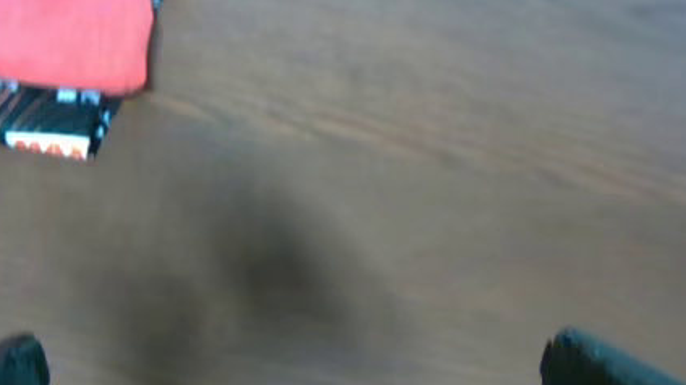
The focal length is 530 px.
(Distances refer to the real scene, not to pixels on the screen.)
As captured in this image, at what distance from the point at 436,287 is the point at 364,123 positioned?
13.0 cm

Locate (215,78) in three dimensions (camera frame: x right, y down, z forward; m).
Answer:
(-0.095, -0.085, 0.381)

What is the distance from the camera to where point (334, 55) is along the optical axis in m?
0.42

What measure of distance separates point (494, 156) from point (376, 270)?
14.2 cm

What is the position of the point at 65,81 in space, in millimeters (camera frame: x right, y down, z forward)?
(-174, -69, 312)

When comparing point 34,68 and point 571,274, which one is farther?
point 571,274

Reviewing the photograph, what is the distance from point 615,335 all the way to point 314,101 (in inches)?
10.01

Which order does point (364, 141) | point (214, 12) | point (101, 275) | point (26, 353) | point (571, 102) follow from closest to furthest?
1. point (26, 353)
2. point (101, 275)
3. point (364, 141)
4. point (214, 12)
5. point (571, 102)

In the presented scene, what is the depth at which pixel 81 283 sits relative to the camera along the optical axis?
0.28 m

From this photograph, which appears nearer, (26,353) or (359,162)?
(26,353)

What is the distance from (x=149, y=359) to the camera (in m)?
0.27

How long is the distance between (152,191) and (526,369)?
0.820 feet

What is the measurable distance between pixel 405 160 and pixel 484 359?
0.466 ft

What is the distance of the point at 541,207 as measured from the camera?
39.1cm

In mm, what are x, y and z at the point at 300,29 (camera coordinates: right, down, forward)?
(-36, -135, 430)

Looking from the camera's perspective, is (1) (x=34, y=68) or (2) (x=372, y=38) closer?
(1) (x=34, y=68)

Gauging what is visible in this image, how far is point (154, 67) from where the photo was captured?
37.3 centimetres

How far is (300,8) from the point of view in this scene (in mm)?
444

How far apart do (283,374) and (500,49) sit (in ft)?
1.12

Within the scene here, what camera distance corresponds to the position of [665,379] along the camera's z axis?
0.255ft

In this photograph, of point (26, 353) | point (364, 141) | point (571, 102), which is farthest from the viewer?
point (571, 102)

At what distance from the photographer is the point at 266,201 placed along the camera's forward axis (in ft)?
1.11

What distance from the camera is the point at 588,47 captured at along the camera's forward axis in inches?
20.02
